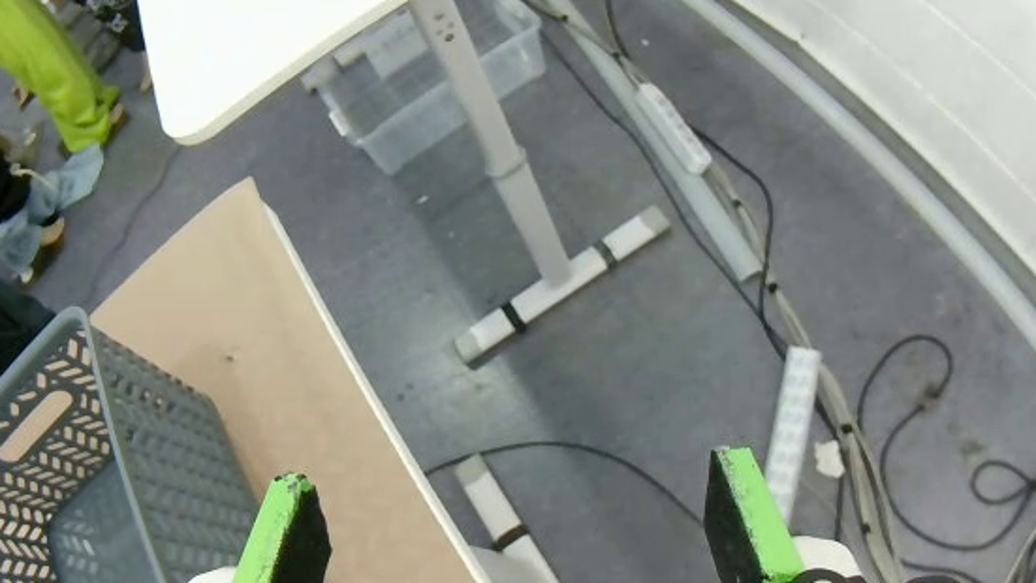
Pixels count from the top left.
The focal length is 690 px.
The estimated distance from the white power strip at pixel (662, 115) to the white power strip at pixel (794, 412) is 28.1 in.
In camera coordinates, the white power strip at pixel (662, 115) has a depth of 57.4 in.
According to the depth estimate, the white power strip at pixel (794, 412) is 46.1 in from the camera.
